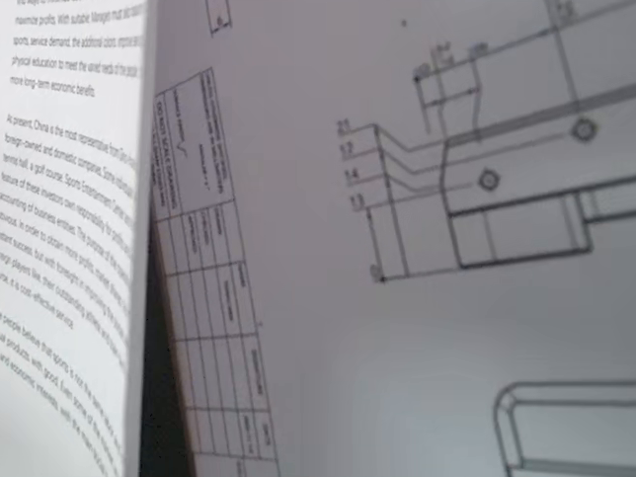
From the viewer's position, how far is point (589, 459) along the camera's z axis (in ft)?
0.387

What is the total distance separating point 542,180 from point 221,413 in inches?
3.31

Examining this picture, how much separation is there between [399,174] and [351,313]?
2.7 centimetres

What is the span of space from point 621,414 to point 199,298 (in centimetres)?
8.4

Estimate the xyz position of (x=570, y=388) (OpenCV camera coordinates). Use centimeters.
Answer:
(3.5, 2.0, 11.9)

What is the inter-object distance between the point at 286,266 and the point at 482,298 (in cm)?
4.0

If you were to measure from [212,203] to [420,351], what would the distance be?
55mm

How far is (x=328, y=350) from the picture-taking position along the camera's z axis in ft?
0.466

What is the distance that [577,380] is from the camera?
11.8 centimetres

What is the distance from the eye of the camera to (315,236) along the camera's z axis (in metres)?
0.142

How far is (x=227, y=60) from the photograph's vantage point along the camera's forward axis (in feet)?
0.500

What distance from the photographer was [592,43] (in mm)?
113

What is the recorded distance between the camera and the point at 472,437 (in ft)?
0.418

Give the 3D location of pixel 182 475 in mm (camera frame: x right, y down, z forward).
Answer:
(-34, 53, 165)

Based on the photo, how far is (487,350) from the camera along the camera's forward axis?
0.409 ft

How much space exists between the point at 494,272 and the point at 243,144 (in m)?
0.057

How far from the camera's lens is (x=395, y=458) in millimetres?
135

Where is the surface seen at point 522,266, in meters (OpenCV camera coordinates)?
(0.030, 0.003, 0.121)

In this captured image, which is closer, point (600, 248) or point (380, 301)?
point (600, 248)
